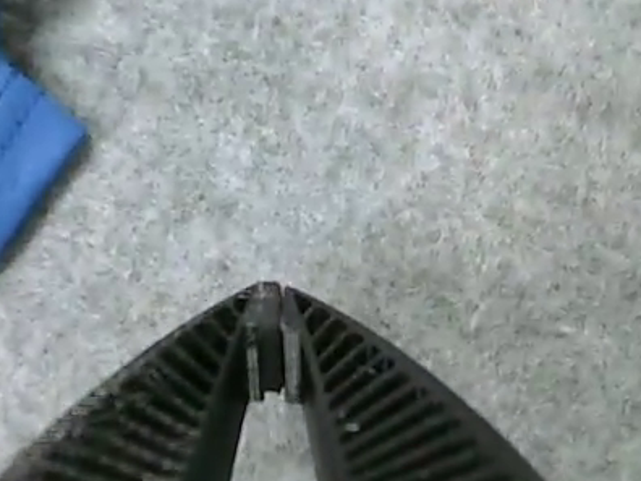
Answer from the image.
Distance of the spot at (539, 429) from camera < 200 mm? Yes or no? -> yes
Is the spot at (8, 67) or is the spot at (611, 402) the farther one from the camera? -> the spot at (611, 402)
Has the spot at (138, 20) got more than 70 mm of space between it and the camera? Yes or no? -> yes
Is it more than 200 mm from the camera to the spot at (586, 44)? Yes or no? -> no
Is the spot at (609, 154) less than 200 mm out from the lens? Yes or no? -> yes
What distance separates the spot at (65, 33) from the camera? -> around 147 mm
